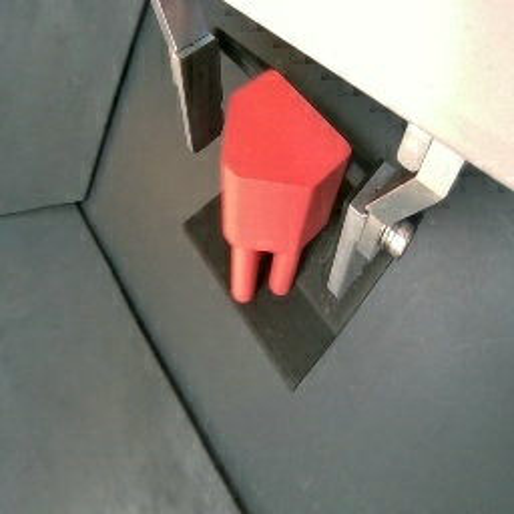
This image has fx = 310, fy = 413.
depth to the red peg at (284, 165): 12.9 centimeters
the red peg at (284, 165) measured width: 5.2 centimeters
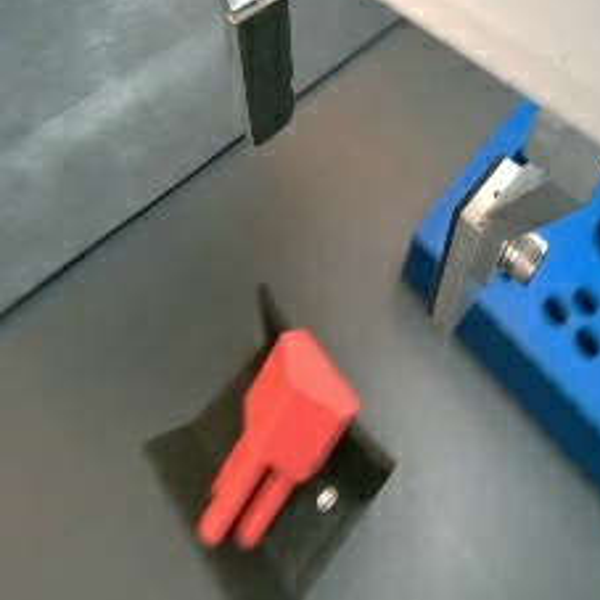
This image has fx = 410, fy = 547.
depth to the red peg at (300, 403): 21.8 centimeters
